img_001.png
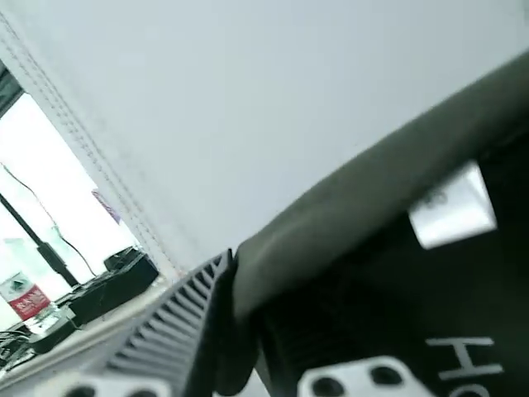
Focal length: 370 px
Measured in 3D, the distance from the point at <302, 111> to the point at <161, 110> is 221 mm.
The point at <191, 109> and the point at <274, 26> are 170 mm apart.
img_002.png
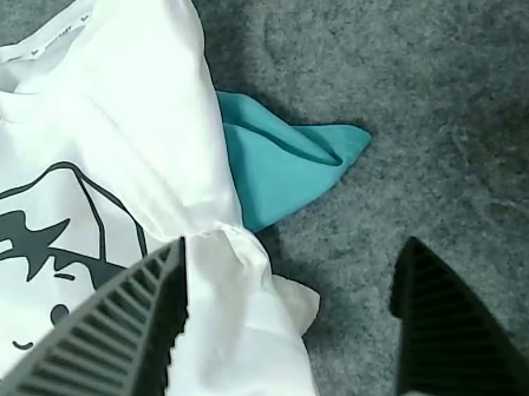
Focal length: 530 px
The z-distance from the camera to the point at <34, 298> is 245 mm.
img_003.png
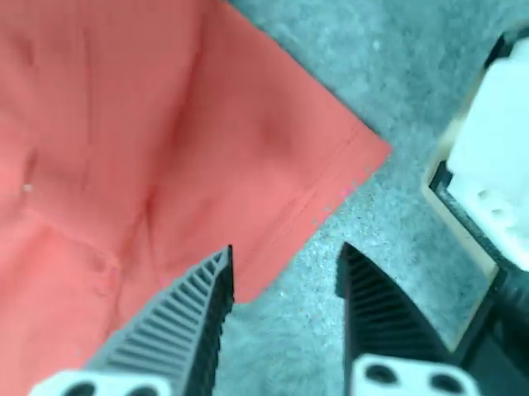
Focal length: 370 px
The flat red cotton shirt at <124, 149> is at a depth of 157 mm.
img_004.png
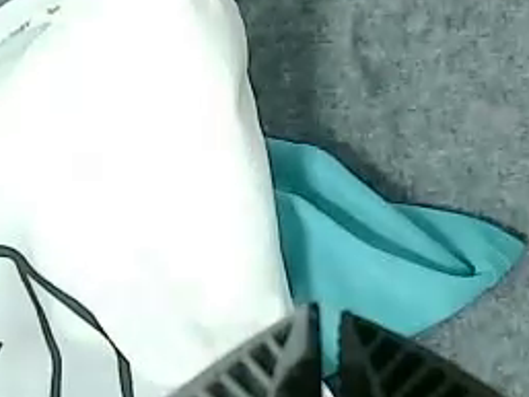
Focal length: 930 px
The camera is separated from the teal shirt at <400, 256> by 291 mm.
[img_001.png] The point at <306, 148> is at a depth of 525 mm.
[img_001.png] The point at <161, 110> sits 579 mm from the camera.
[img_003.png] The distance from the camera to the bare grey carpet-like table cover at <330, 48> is 150 mm.
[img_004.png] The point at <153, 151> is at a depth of 288 mm.
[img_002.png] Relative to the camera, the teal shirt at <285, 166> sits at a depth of 279 mm.
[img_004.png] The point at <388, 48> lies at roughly 323 mm from the camera.
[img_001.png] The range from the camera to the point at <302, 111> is 513 mm.
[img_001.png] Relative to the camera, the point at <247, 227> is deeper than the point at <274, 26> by 117 mm.
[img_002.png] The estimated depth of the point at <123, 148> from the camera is 272 mm.
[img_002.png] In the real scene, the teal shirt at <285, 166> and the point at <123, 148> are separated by 85 mm, point to point.
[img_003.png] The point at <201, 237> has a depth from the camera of 179 mm.
